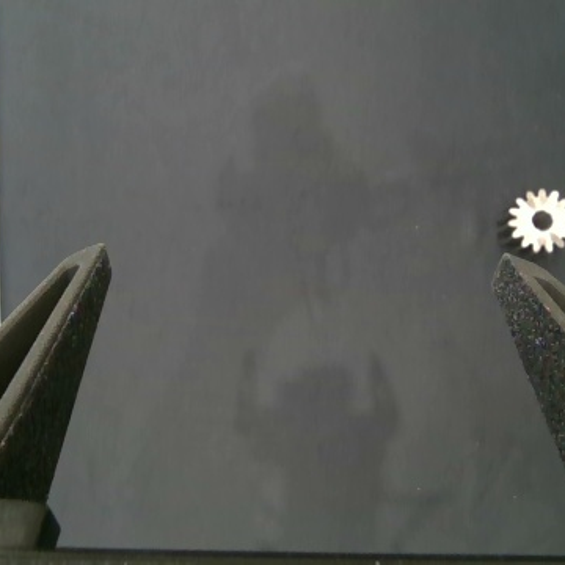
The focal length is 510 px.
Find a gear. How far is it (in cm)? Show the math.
Location: (540, 222)
Edge pixels: (524, 199), (563, 245)
Size in the image = sqrt((563 - 524)^2 + (245 - 199)^2) = 60 px
Actual size ≈ 4.6 cm
Depth = focal length * actual size / size in the image = 510 * 4.6 / 60 = 39.1 cm
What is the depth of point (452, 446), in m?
0.412
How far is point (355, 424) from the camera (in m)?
0.424
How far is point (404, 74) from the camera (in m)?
0.459
